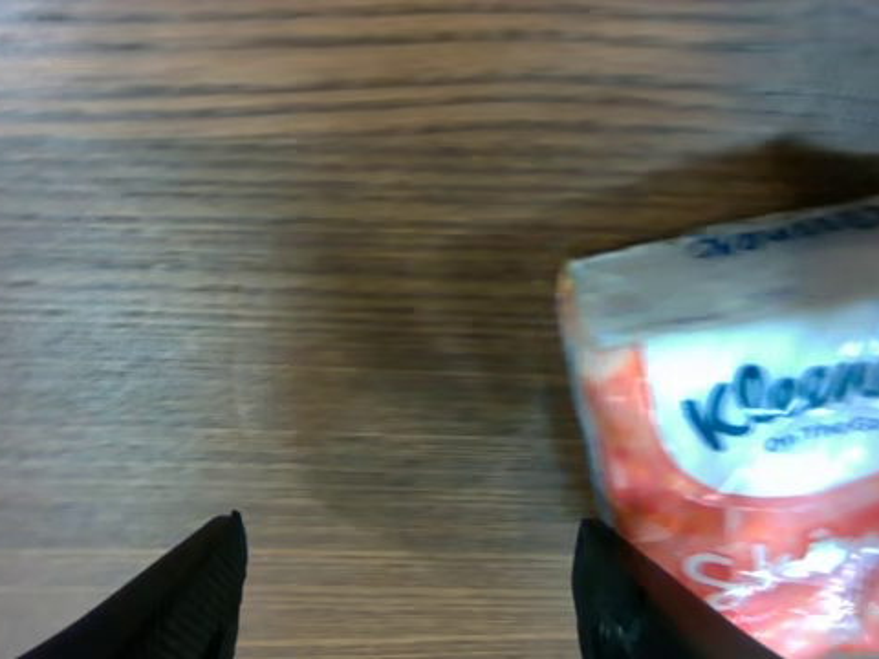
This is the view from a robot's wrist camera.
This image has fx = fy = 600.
What's the straight-line gap from fingertip to the small tissue pack at (797, 440) in inches? Answer in JSON. -> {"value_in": 2.3}
